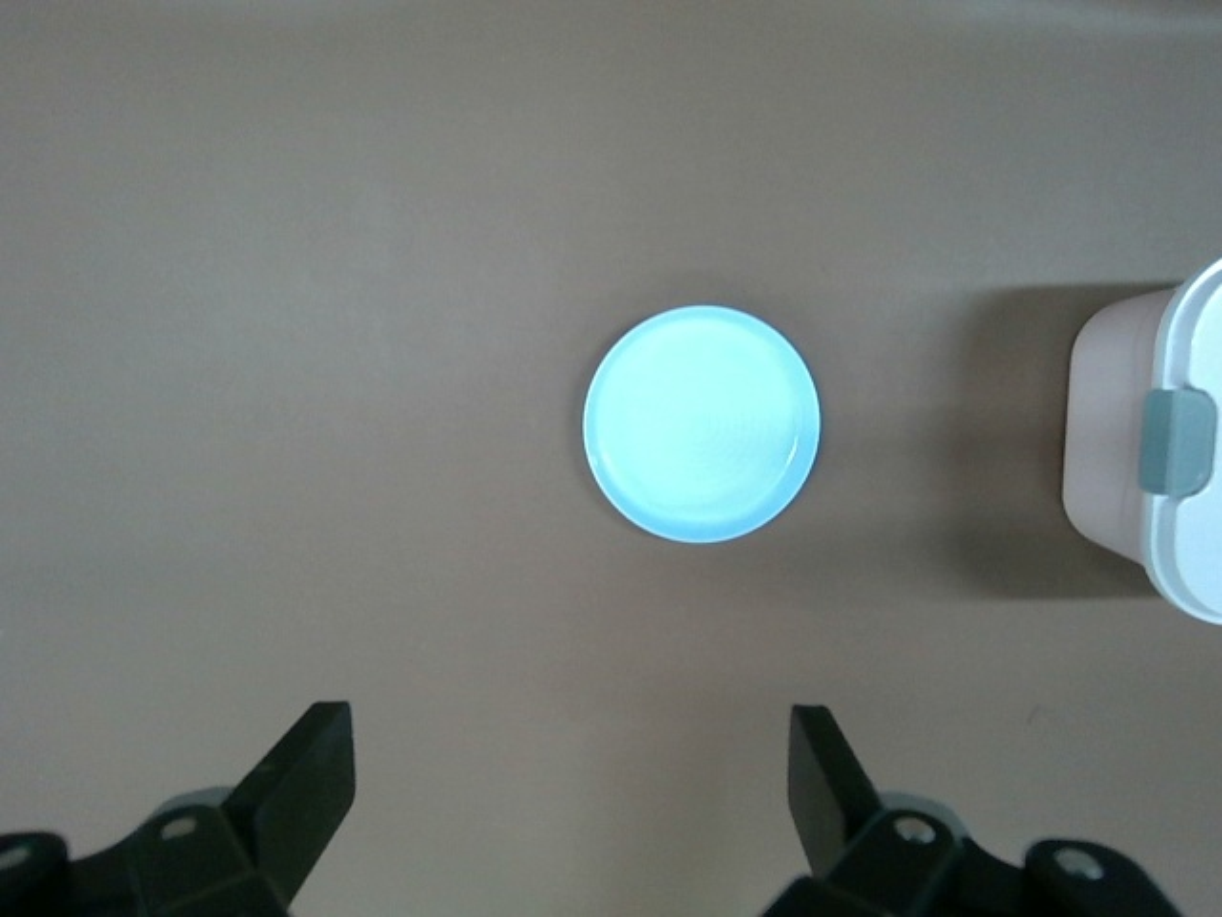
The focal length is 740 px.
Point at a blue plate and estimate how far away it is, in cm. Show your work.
Pixel: (701, 425)
Edges: (585, 424), (820, 424)
Apparent size = 820 - 585 = 235 px
Physical size ≈ 18.5 cm
Depth = focal length · physical size / apparent size = 740 · 18.5 / 235 = 58.3 cm
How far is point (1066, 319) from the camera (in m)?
0.59
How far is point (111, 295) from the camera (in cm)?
58.4
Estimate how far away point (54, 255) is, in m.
0.58
